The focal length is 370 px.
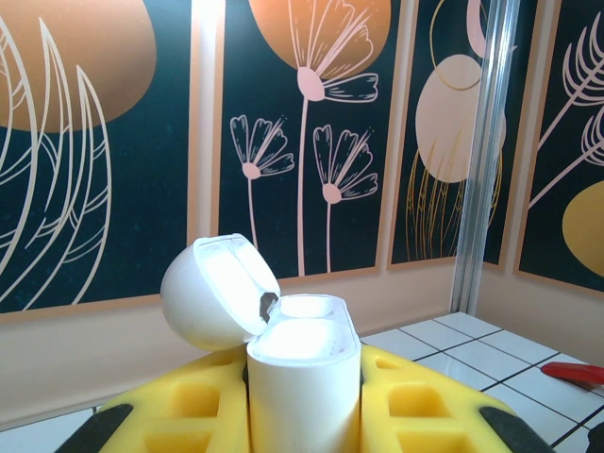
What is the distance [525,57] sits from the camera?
2.401ft

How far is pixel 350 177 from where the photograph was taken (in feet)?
2.06

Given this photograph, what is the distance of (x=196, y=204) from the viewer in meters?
0.49

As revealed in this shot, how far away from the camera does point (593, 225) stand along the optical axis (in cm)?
65.1

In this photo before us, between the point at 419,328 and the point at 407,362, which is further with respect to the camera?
the point at 419,328

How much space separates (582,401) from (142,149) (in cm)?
66.1

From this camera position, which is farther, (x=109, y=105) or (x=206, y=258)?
(x=109, y=105)

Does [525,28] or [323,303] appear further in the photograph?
[525,28]

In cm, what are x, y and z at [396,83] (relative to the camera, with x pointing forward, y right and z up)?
(64.8, 16.8, 25.3)

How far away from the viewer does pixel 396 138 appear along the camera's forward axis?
67.2 cm

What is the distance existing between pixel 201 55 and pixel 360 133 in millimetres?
280

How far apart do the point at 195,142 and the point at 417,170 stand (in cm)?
43.1

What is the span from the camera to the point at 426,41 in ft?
2.19

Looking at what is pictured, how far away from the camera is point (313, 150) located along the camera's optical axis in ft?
1.90

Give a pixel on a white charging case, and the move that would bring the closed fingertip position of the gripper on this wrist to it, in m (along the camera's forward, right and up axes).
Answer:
(304,362), offset (-0.032, -0.001, 0.012)

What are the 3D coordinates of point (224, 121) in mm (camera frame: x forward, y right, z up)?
(494, -101, 142)

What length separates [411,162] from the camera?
703mm

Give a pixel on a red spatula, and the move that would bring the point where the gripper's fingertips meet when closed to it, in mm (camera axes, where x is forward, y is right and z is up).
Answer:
[575,375], offset (447, 401, -180)

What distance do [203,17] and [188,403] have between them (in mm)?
495
